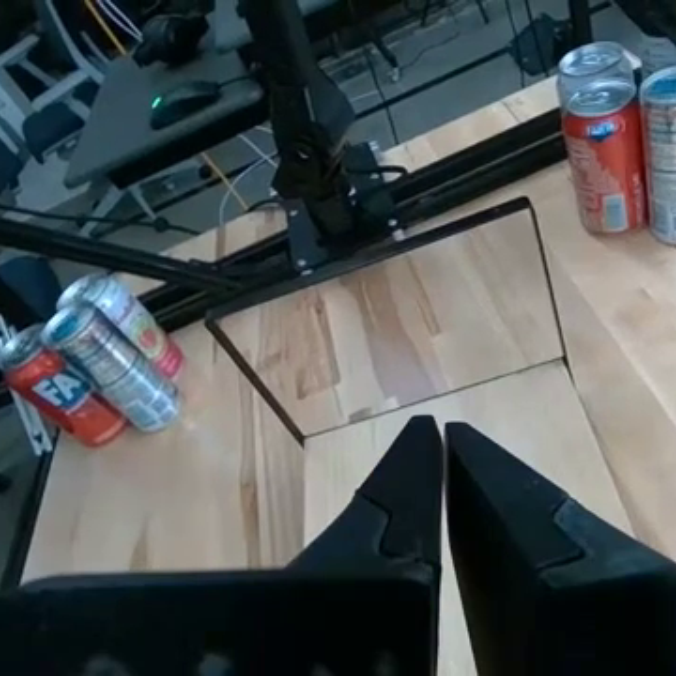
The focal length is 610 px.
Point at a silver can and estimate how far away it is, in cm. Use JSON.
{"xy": [596, 62], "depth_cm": 52.7}
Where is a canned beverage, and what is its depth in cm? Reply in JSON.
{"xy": [81, 335], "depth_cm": 51.2}
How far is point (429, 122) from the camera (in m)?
2.64
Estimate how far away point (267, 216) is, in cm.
80.0
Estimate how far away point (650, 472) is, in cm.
39.6
